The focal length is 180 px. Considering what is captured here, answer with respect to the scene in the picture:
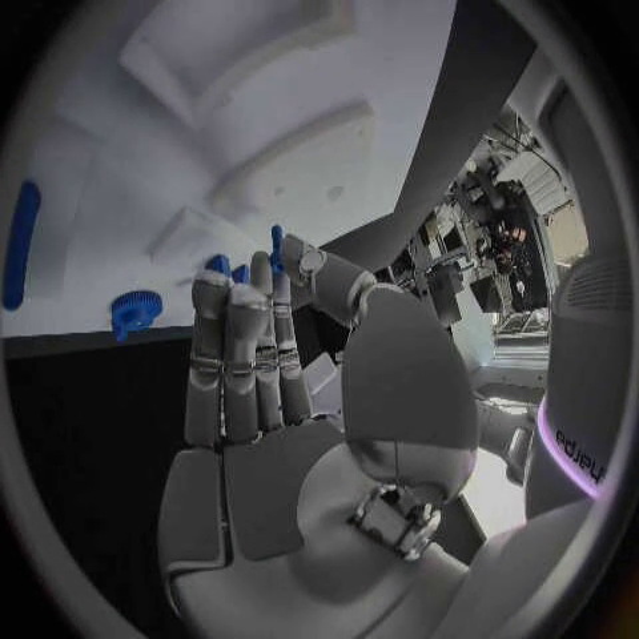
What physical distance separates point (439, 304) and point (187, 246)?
1.45 m

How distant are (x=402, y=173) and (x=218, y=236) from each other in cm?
17.7

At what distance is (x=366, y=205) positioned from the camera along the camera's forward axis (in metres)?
0.18

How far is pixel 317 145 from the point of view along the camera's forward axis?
0.09 meters

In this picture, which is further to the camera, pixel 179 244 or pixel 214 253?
pixel 214 253

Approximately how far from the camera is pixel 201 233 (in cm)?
11.7

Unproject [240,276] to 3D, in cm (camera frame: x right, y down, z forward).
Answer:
(-8.0, -3.6, 18.1)

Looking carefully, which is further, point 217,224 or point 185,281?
point 185,281

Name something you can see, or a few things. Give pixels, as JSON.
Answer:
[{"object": "board", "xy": [266, 80]}, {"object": "gear", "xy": [132, 310]}]

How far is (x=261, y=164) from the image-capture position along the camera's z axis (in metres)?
0.09

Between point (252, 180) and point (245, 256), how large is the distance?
9.0cm

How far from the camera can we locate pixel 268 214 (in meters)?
0.13

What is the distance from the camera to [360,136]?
0.09 metres

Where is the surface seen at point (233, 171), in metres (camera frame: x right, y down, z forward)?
(-0.048, -0.070, 0.086)

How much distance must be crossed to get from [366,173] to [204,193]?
4.93 inches

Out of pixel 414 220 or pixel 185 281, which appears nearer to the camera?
pixel 185 281

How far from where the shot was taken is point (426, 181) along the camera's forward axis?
0.17 meters

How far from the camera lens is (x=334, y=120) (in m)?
0.08
